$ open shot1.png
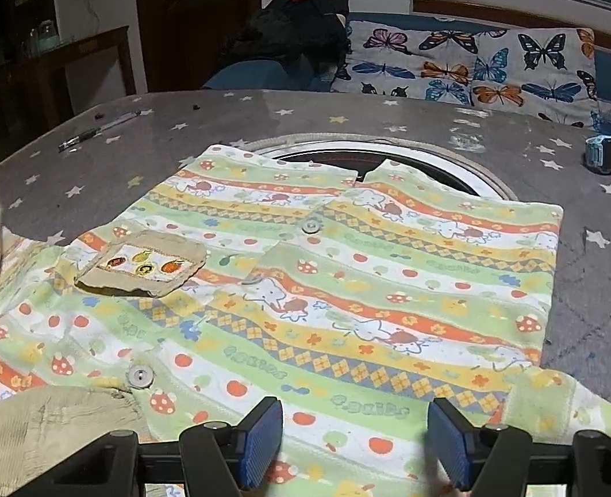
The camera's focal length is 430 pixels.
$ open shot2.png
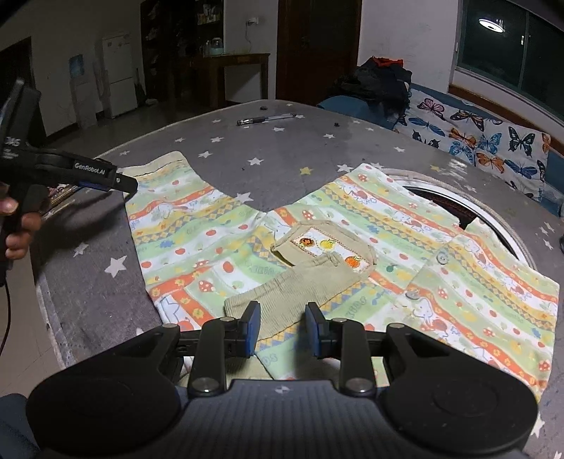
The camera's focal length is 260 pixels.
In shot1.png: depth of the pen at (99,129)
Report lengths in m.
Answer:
The distance from the camera to the pen at (99,129) is 0.58 m.
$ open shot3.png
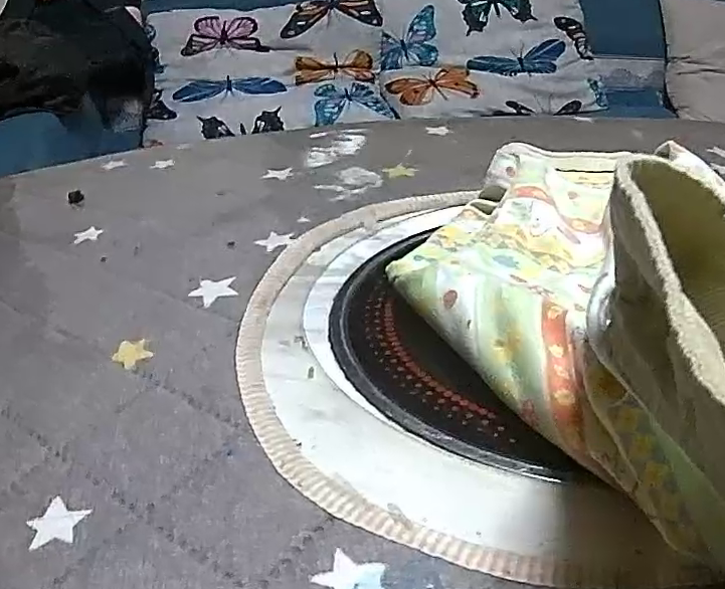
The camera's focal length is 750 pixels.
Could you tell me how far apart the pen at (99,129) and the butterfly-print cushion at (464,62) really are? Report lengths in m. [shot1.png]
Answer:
Between the pen at (99,129) and the butterfly-print cushion at (464,62), the distance is 1.56 m.
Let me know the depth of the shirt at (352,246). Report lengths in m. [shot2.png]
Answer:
The shirt at (352,246) appears at a camera distance of 0.24 m.
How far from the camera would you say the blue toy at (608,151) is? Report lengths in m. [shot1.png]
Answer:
The blue toy at (608,151) is at a depth of 0.37 m.
